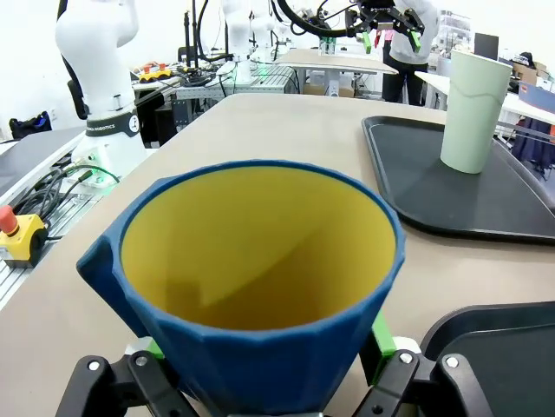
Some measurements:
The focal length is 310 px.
The blue cup at pixel <260, 287> or the point at <209, 25>: which one is nearer the camera? Reply in plain English.
=> the blue cup at pixel <260, 287>
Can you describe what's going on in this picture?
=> A gripper's black and green fingers are around a blue cup with a yellow inside above a beige table, with a pale green tumbler on a black tray nearby and white robot arms in the background.
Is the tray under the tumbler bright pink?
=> No, that tray is black.
Can you tell how far the point at <65, 175> is from the camera? Round it. Reply in plain English.
=> Looks like 56 cm.
the depth at the point at <28, 349>? Round it. Reply in plain English.
=> The depth is 16 cm.
Estimate how far from the lens the point at <127, 24> is. Round it. Reply in plain English.
=> Around 52 cm.
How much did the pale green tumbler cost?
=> The photo can't tell us what the tumbler cost.
